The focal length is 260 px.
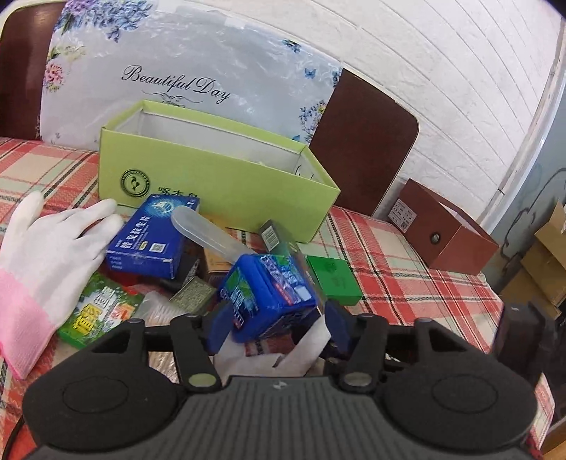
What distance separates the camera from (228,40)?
29.6cm

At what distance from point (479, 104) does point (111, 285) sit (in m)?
0.785

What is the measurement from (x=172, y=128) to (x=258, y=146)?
142 millimetres

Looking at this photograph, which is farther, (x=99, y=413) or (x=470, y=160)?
(x=470, y=160)

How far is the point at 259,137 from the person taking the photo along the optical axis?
0.399 meters

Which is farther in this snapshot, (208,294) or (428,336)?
(208,294)

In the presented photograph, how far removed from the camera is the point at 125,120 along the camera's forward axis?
26.3 centimetres

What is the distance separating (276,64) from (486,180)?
0.712m

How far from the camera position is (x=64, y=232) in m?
0.151

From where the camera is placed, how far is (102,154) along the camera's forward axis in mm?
219

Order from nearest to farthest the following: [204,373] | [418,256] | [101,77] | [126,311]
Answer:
[204,373] < [126,311] < [101,77] < [418,256]

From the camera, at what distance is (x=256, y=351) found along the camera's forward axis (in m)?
0.202

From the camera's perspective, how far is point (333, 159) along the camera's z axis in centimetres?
46.0

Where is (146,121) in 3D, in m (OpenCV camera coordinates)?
(-0.206, -0.182, 0.340)

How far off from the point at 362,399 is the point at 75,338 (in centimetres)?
17.5

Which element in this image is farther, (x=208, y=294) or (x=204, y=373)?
(x=208, y=294)

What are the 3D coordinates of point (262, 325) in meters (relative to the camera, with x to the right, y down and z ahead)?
(-0.012, 0.062, 0.182)

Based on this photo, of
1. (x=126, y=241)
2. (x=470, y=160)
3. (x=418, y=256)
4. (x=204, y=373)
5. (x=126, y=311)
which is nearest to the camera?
(x=204, y=373)

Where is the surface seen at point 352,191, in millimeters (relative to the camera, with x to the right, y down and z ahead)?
(149, -97, 513)

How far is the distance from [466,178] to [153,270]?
775mm

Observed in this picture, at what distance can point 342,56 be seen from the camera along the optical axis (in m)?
0.362

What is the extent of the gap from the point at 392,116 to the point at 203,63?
13.59 inches

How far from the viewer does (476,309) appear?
0.435 m
